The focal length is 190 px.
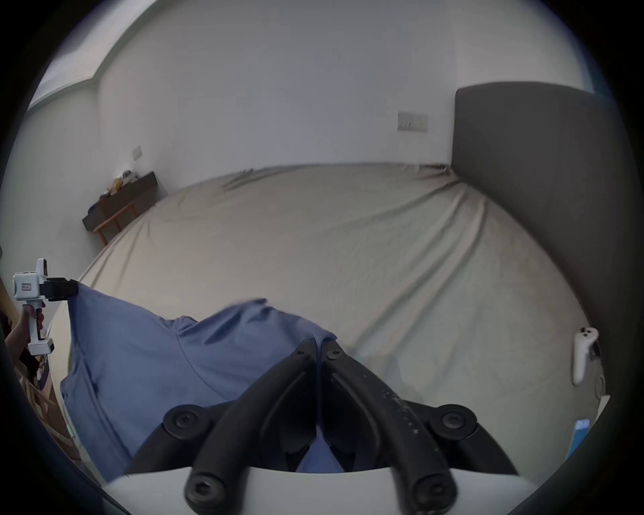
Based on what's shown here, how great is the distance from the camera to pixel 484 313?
22.0cm

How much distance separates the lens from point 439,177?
738 millimetres

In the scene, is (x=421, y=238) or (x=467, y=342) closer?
(x=467, y=342)

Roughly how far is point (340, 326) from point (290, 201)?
47.0cm

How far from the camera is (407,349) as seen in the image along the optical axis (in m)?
0.208

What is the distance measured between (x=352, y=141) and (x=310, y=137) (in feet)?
0.763

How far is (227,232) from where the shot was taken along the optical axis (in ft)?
1.607

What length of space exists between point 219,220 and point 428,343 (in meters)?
0.638

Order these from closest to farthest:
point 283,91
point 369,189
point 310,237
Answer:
point 310,237 < point 369,189 < point 283,91

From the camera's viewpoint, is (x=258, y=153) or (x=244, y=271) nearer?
(x=244, y=271)

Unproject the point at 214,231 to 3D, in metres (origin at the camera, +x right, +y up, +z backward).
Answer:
(-0.320, 0.079, -0.506)

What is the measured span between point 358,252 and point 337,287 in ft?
0.315

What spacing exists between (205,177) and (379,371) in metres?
1.511

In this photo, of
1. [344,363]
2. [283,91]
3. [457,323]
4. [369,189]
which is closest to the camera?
[344,363]

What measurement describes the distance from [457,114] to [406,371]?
3.822 feet

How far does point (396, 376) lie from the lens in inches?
7.24

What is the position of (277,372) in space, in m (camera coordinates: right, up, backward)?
(-0.019, -0.049, -0.070)

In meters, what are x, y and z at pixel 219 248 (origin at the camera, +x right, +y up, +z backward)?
(-0.253, 0.022, -0.429)

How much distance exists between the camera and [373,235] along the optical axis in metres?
0.405

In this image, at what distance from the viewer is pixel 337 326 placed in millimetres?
247

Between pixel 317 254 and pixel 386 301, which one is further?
pixel 317 254

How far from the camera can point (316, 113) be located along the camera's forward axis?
844mm

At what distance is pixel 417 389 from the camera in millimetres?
167
